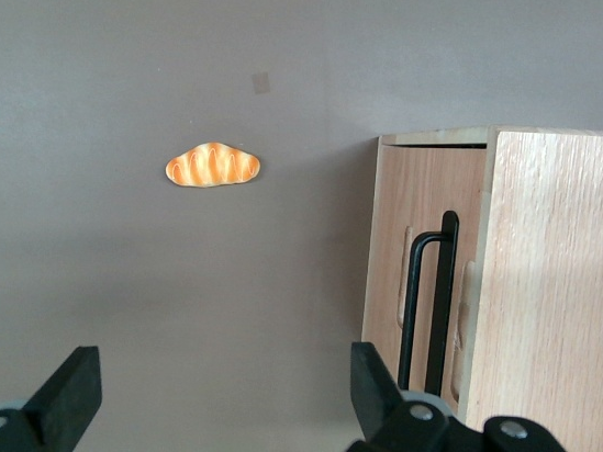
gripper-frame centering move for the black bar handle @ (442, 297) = Right 18.8cm; down 8.1cm
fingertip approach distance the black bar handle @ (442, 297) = 22.0cm
